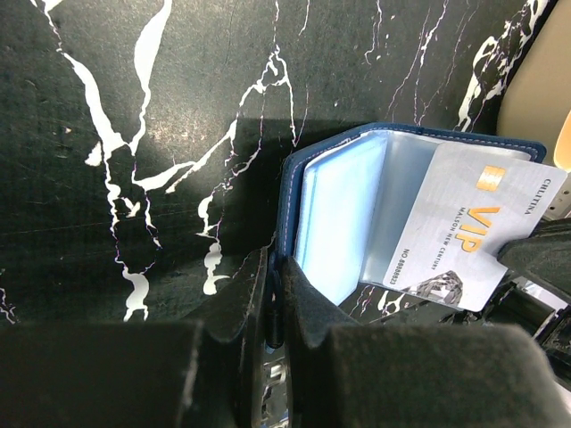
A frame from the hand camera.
Query: From the camera, how far is the greyish-white credit card at x=480, y=201?
Result: Around 16.1 cm
Query: Is the card holder at x=350, y=189 beyond where the jaws end up after a 6 cm advance along their pointing direction? Write 1 for yes and 0 for no.
Result: 0
Query: Left or right: where is the card holder at x=350, y=189 relative to the jaws?
Result: Right
Query: Which direction and how far sideways to align the fingertips with the greyish-white credit card at x=480, y=201?
Result: Right: 9.5 cm
